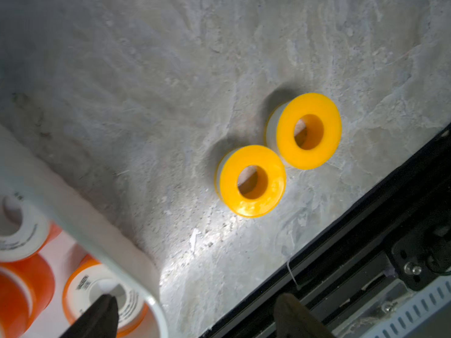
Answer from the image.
By how much, and which way, is the sealing tape near (93, 281) off to the side of the gripper?

8.8 cm to the left

Before approaching the yellow roll near (313, 108), how far must I move horizontally and vertically to be lined up?

9.4 cm to the right / 6.5 cm up

Advance the TCP 10 cm along its approach direction: would it remain short of the sealing tape near (93, 281)? (Y/N)

N

how far do I still have to push forward to be even with the yellow roll near (313, 108)

about 11.2 cm

